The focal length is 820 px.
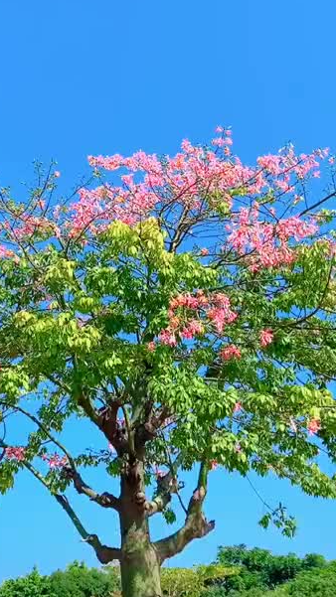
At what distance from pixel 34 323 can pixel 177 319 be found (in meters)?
1.15

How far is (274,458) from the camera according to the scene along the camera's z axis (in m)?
7.59

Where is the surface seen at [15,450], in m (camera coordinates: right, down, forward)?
(-1.54, 1.53, 8.35)

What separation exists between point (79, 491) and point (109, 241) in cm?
270

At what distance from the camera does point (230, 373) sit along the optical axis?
23.4 ft

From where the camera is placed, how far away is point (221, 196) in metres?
8.09

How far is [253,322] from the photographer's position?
24.5ft

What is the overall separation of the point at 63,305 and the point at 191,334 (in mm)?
1256

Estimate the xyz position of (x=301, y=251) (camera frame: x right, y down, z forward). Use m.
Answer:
(1.16, -0.41, 7.20)

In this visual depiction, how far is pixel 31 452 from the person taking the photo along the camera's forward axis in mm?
8642

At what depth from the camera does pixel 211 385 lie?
685cm

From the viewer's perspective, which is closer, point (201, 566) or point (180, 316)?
point (180, 316)

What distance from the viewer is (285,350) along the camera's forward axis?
7.44 meters

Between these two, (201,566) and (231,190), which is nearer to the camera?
(231,190)

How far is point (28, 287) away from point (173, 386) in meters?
1.93

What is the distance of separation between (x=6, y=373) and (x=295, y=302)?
2668 millimetres

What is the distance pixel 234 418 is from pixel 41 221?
9.13 feet

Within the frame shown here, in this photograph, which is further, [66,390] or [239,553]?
[239,553]

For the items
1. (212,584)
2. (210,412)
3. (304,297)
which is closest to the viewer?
(210,412)

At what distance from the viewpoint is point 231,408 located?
6.33 meters

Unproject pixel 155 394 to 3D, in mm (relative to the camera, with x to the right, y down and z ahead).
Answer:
(-98, 738, 6398)

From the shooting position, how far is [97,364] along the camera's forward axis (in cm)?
678

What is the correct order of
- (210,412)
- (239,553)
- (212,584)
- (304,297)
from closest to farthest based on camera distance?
1. (210,412)
2. (304,297)
3. (212,584)
4. (239,553)
